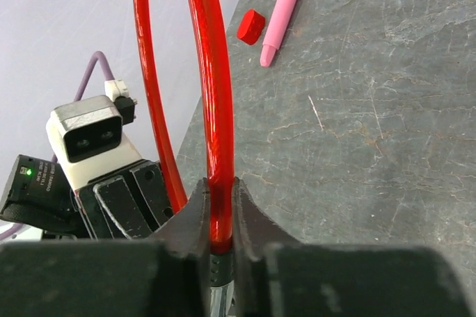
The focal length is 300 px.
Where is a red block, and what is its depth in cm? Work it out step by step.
Location: (250, 28)
Edge pixels: (245, 42), (257, 12)
Span in the image = √((257 − 245)² + (42 − 12)²) = 32 px
Physical span ≈ 6.1 cm
Depth = focal length × physical span ÷ span in the image = 300 × 6.1 ÷ 32 = 57.2 cm
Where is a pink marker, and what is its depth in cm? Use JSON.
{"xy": [269, 49], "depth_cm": 53.9}
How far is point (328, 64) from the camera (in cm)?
45.2
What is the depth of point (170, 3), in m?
0.717
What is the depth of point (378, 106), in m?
0.371
